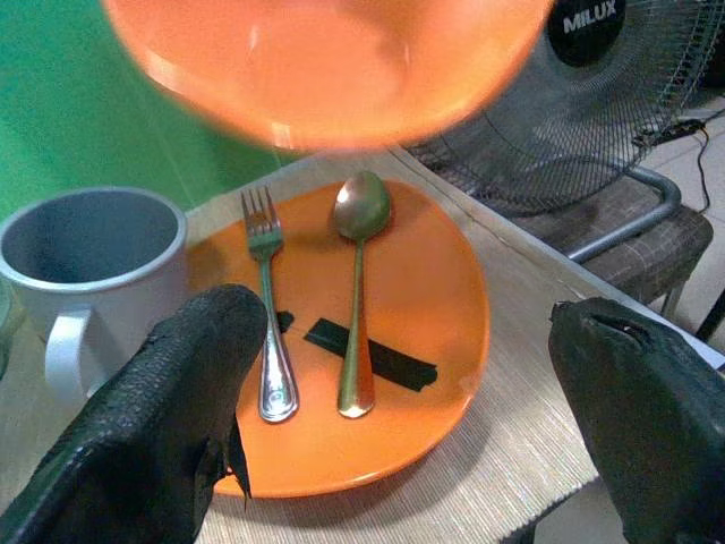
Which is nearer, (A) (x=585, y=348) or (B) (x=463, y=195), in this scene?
(A) (x=585, y=348)

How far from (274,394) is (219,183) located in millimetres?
209

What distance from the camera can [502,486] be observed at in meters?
0.20

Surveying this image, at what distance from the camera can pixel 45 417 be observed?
0.864 ft

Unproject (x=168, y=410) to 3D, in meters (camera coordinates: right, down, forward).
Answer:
(-0.027, 0.019, 0.063)

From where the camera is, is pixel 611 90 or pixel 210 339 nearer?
pixel 210 339

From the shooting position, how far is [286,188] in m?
0.37

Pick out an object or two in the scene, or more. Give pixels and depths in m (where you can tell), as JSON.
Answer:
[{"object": "spoon", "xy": [357, 279], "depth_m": 0.288}, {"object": "fork", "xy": [266, 300]}]

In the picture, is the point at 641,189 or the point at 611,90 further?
the point at 641,189

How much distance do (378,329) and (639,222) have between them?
564 millimetres

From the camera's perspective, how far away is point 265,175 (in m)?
0.39

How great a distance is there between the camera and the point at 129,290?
20.5 centimetres

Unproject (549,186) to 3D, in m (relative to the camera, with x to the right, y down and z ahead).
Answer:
(0.261, -0.121, 0.659)

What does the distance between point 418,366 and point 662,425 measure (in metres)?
0.17

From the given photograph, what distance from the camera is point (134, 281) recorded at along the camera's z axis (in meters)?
0.20

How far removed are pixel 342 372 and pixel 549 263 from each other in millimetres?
137

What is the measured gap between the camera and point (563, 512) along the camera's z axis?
0.19 meters

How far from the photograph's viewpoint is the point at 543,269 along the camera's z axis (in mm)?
278
